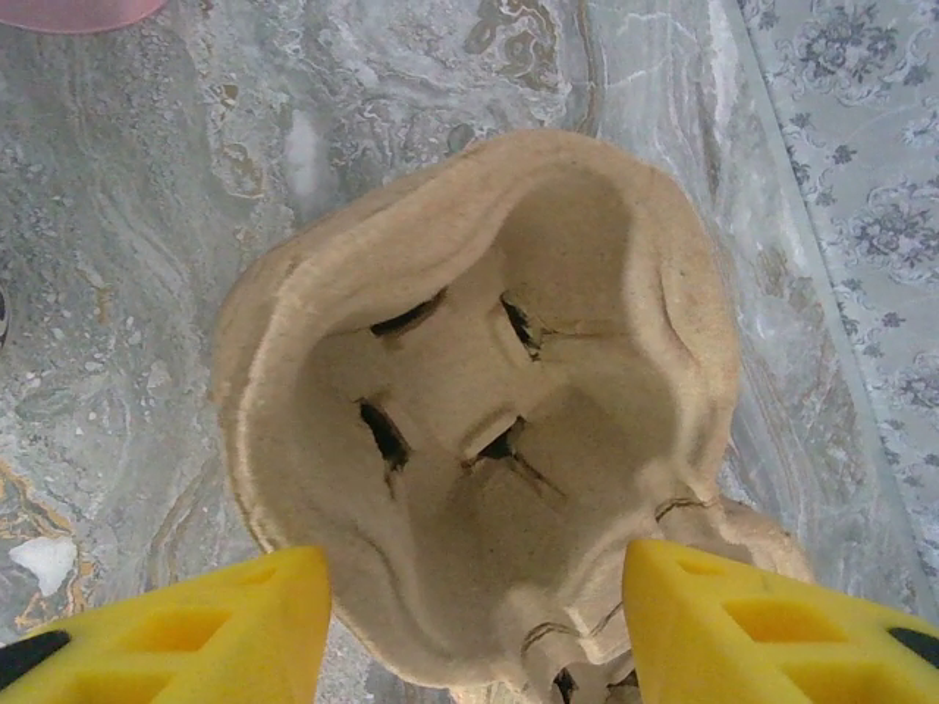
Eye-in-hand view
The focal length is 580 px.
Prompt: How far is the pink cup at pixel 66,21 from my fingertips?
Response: Roughly 22.9 centimeters.

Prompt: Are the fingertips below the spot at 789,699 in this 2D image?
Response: No.

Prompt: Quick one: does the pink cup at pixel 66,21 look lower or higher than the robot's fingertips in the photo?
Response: Higher.

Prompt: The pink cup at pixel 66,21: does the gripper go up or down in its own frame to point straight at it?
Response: Up.

